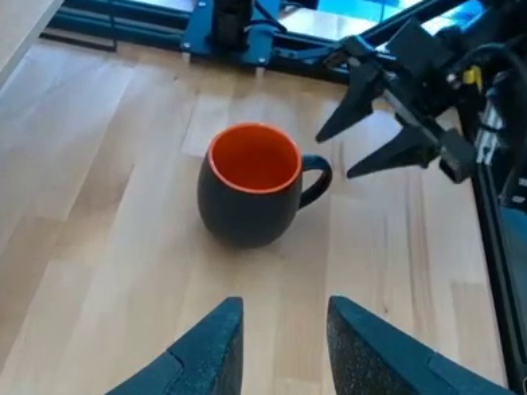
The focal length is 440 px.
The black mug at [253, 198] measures 0.112 m across.
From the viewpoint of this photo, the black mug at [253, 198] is 0.371 m away.
